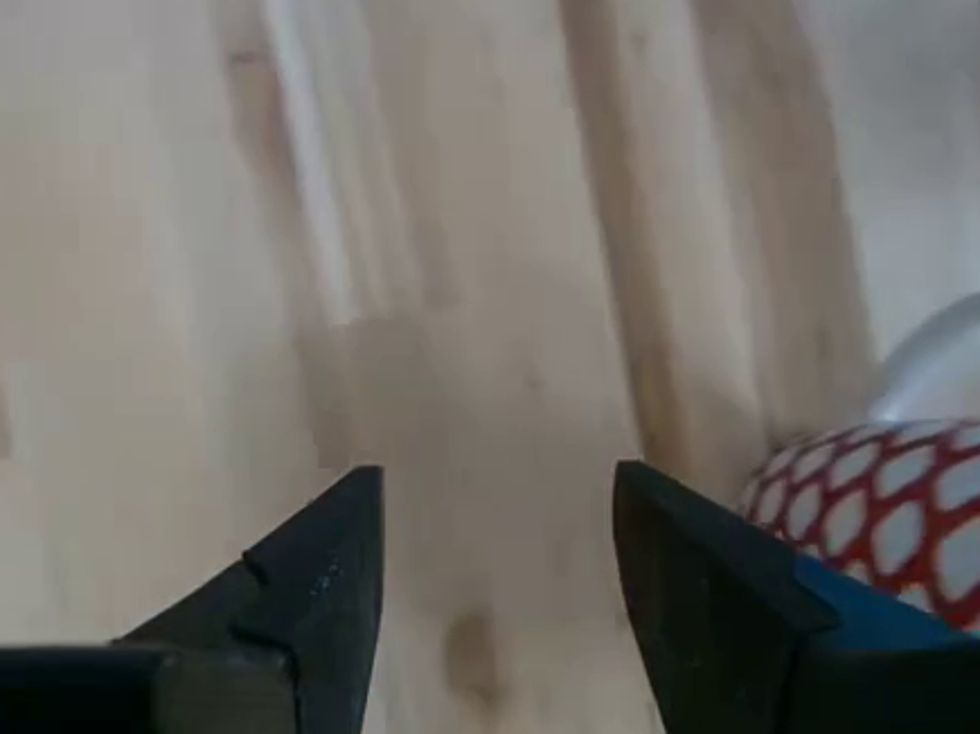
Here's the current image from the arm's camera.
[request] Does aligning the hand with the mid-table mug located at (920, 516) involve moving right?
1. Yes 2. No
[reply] 1
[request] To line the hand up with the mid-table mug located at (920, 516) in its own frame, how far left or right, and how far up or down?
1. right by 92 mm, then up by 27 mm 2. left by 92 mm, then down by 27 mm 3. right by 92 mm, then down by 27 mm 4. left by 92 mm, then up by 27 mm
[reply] 3
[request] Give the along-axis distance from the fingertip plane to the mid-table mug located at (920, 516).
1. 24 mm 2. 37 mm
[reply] 2
